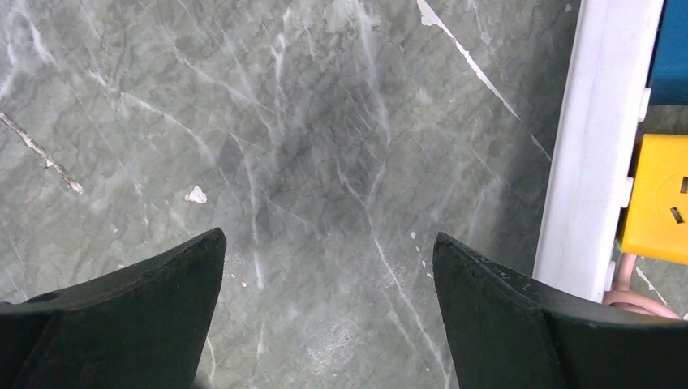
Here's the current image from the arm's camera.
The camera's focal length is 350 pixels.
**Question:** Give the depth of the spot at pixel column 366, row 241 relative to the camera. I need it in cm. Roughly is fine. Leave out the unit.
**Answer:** 22

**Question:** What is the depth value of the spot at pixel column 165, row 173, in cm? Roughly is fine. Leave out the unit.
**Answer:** 21

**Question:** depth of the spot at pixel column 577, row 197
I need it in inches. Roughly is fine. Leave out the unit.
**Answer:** 7

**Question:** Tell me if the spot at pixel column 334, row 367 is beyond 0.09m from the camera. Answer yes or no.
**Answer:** Yes

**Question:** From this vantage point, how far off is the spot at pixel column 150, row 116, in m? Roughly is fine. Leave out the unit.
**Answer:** 0.20

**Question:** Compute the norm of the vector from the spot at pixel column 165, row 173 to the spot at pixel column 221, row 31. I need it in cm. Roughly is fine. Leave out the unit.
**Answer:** 9

